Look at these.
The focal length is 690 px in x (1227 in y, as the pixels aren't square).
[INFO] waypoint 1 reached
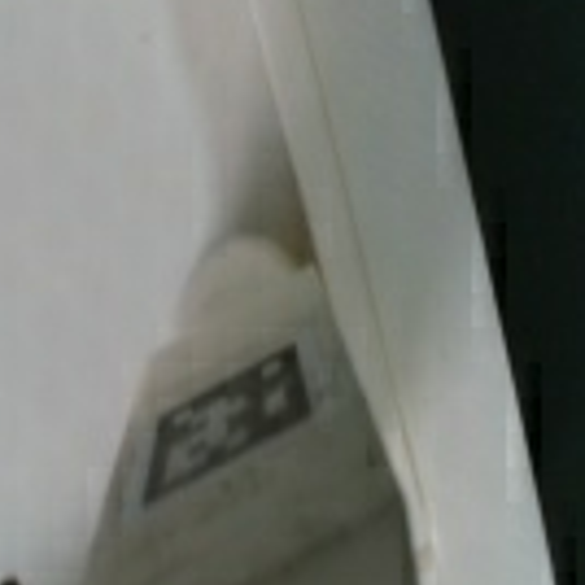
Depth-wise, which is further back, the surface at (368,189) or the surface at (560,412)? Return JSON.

{"answer": "surface at (560,412)"}

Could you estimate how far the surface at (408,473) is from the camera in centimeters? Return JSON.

{"answer_cm": 13}

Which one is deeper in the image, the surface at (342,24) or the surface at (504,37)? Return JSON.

{"answer": "surface at (504,37)"}

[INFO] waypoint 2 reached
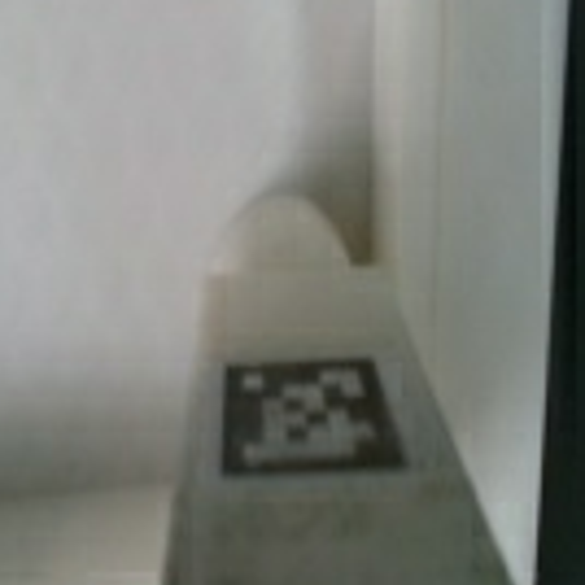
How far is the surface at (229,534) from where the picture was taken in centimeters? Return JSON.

{"answer_cm": 7}

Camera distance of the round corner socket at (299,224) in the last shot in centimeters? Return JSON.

{"answer_cm": 14}

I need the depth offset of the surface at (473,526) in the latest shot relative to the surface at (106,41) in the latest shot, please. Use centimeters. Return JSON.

{"answer_cm": -6}

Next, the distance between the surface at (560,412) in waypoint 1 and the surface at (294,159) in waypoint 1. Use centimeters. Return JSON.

{"answer_cm": 8}

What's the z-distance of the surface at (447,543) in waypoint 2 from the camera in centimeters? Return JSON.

{"answer_cm": 7}

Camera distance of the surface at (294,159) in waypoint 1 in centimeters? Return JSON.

{"answer_cm": 12}

